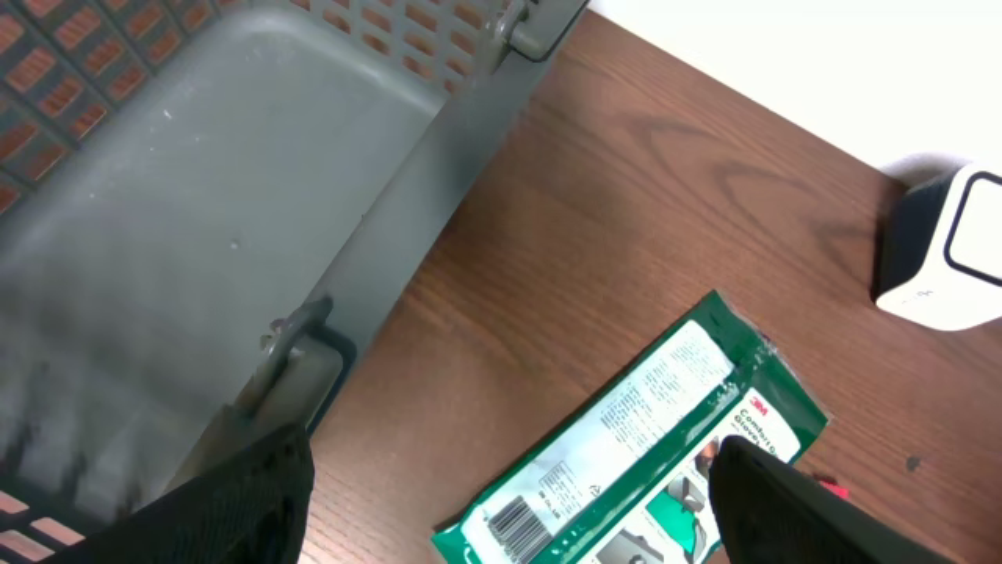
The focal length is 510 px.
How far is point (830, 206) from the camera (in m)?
0.488
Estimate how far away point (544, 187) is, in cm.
44.0
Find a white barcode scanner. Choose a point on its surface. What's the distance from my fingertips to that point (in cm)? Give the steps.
Where the fingertips would meet: at (500, 462), depth ≈ 9.5 cm
White barcode scanner: at (941, 260), depth ≈ 41.0 cm
Forward = object depth - fingertip depth = 41.0 - 9.5 = 31.5 cm
Right of the fingertips ≈ 35.6 cm
Down from the fingertips ≈ -5.1 cm
Distance = sqrt(forward^2 + right^2 + down^2) = sqrt(31.5^2 + 35.6^2 + (-5.1)^2) = 47.8 cm
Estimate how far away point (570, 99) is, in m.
0.471
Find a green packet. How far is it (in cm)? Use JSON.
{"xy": [600, 500], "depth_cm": 35.7}
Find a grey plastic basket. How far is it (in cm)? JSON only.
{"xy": [248, 141], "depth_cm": 38.2}
